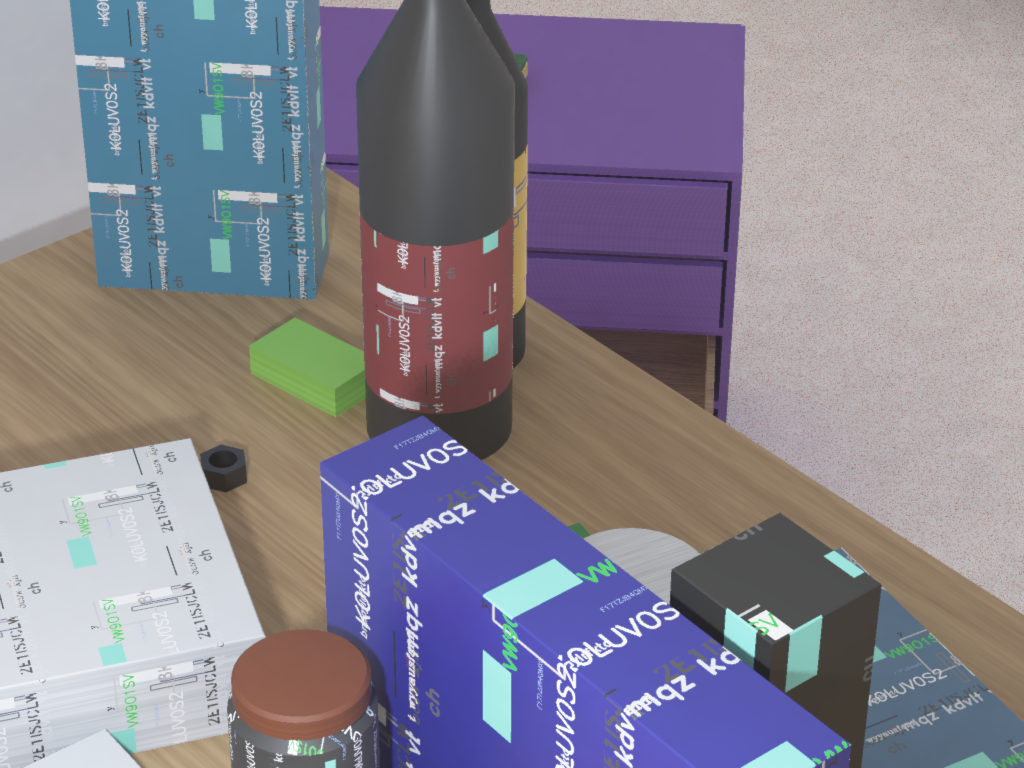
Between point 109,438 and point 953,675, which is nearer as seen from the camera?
point 953,675

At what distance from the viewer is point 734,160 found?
2.69 metres

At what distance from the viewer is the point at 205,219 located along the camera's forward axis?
66.72 inches

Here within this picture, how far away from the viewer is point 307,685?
124.5cm

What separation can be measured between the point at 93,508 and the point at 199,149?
1.017 ft

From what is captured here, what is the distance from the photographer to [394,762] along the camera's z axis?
1.31m

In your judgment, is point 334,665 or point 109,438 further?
point 109,438

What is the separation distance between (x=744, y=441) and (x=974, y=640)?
8.38 inches

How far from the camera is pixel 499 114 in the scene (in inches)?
57.45

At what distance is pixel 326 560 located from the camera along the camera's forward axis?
4.238 ft

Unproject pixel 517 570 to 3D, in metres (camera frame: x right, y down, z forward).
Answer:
(0.002, 0.083, 1.194)

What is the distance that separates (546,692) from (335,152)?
1.59 metres

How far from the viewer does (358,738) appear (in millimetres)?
1247

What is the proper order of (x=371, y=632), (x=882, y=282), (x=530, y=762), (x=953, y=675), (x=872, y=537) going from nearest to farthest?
1. (x=530, y=762)
2. (x=371, y=632)
3. (x=953, y=675)
4. (x=872, y=537)
5. (x=882, y=282)

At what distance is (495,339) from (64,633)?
1.061 ft

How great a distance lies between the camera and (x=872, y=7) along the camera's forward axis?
4006mm

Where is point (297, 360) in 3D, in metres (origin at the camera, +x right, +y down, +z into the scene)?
(-0.131, -0.014, 1.630)
